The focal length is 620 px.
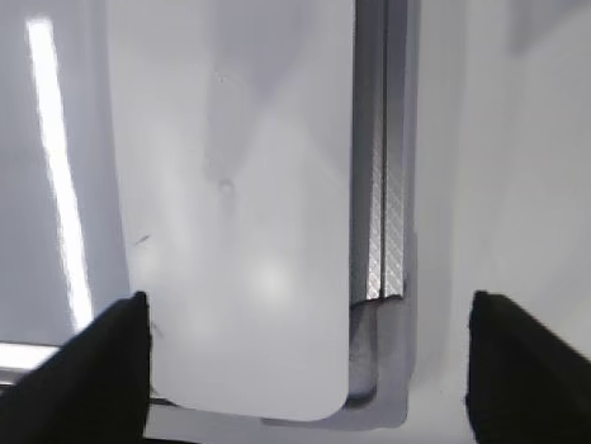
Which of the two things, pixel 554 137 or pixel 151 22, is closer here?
pixel 151 22

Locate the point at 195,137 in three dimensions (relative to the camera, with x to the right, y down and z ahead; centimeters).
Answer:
(-2.5, -2.1, 15.5)

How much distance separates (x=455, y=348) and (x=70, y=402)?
0.501 ft

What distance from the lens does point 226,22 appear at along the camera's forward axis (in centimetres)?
14.7

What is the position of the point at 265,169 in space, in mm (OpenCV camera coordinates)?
(-7, -13, 154)

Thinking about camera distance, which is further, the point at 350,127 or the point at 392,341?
the point at 392,341

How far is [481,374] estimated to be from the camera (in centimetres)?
11.1

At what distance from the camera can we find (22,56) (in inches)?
7.61

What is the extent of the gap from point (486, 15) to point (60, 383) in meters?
0.144

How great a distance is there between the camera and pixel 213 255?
0.540 feet

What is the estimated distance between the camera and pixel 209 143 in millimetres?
155

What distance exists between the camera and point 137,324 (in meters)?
0.111

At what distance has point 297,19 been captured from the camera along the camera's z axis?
14.4 cm

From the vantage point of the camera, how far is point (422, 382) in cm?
21.8

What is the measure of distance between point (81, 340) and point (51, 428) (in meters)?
0.022

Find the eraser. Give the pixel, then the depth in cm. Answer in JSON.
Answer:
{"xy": [231, 176], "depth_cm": 15.6}

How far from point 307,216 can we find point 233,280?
28 millimetres

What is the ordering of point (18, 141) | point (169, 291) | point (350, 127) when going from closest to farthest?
point (350, 127) → point (169, 291) → point (18, 141)
